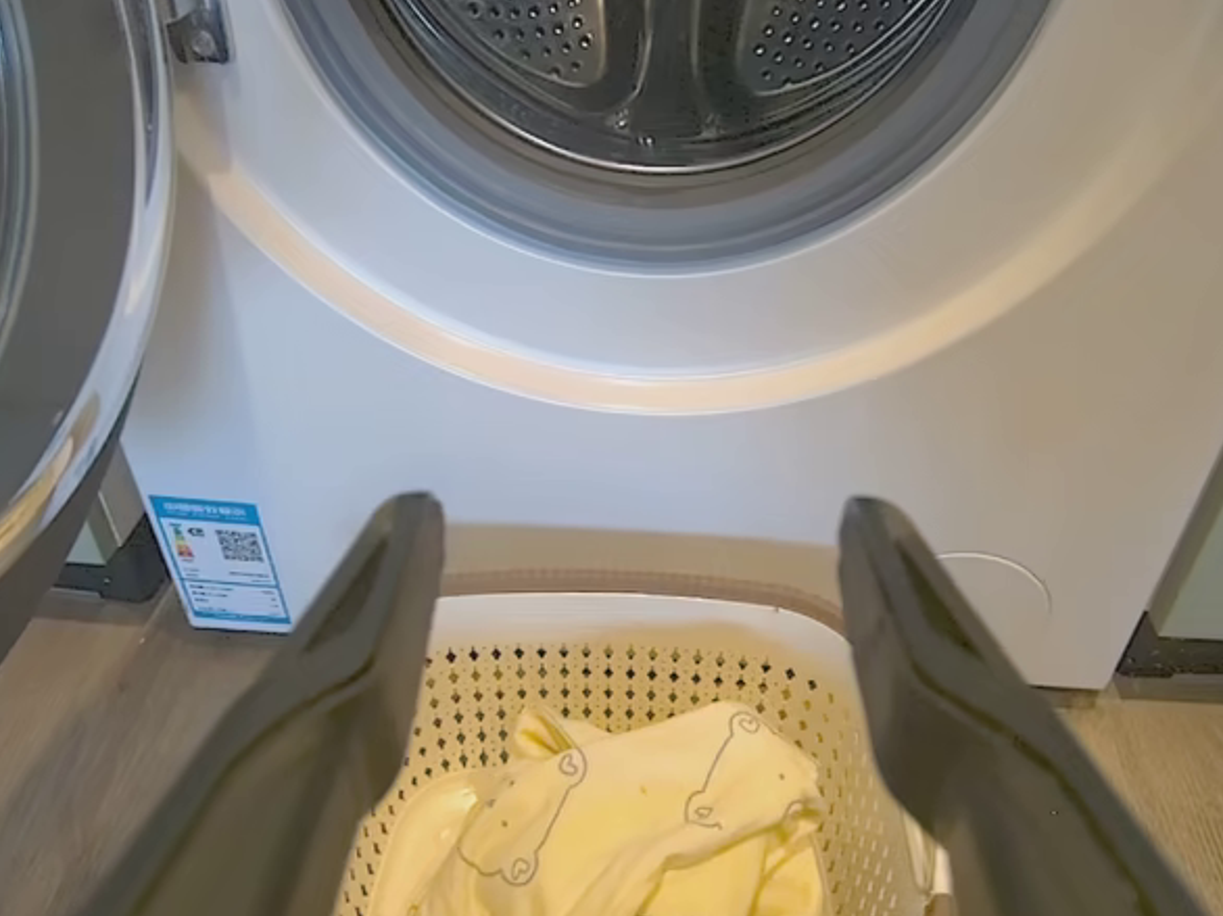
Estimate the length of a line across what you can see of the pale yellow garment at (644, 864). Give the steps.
Physical size ≈ 17.7 cm
Opposite edges: (439, 869), (816, 860)
Size in the image = √((816 - 439)² + (869 - 860)²) = 377 px
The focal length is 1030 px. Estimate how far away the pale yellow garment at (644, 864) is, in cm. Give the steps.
Depth = focal length × physical size / size in the image = 1030 × 17.7 / 377 = 48.4 cm
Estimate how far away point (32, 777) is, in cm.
62.5
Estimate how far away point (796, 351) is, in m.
0.514
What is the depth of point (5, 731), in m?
0.651
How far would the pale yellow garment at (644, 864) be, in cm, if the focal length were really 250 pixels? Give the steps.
Depth = focal length × physical size / size in the image = 250 × 17.7 / 377 = 11.7 cm
